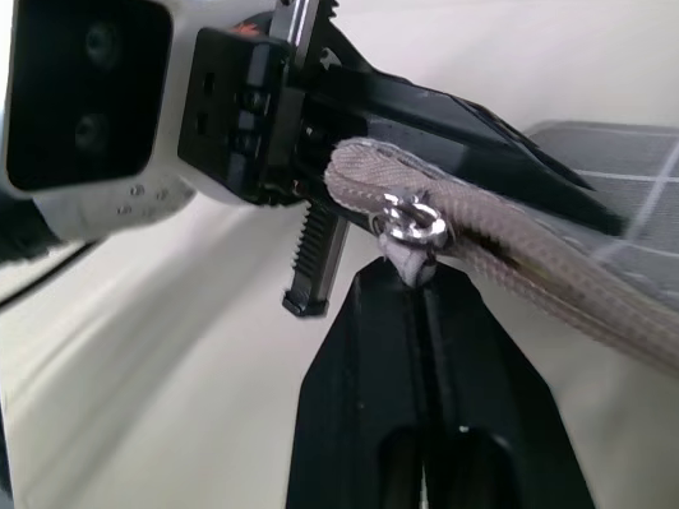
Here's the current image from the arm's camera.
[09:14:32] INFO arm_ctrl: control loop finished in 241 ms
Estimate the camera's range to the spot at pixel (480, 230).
Approximately 7.6 cm.
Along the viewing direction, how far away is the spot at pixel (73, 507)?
Roughly 21.7 cm from the viewpoint.
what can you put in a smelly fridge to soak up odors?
an open box of baking soda
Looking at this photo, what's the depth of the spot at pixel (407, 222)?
The camera is 8.0 cm from the spot at pixel (407, 222).
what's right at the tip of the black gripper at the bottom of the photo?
a small fabric tab attached to a shiny metal ring is at its tip.
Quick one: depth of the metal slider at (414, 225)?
The camera is 8.0 cm from the metal slider at (414, 225).
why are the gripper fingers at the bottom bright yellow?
they aren't yellow, the gripper fingers at the bottom are black.
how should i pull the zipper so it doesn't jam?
slowly, in line with the track
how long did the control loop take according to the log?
the control loop took 241 ms.
